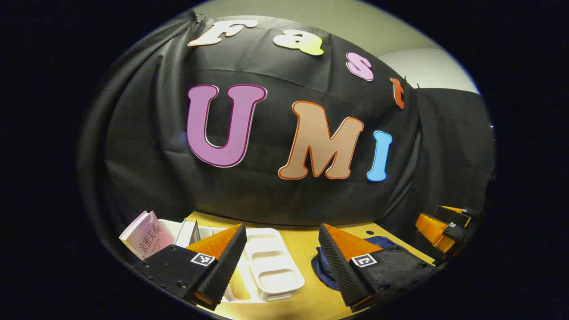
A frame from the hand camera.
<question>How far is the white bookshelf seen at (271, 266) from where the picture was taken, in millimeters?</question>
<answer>It's about 238 millimeters away.</answer>
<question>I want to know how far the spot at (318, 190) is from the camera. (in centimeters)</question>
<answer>The depth is 57.1 centimeters.</answer>
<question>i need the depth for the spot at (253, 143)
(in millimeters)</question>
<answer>Close to 461 millimeters.</answer>
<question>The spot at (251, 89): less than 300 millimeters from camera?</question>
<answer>no</answer>
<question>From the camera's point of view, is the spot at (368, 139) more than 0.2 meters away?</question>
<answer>yes</answer>
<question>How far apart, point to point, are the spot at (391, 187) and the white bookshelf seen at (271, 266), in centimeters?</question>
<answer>I get 78.4 centimeters.</answer>
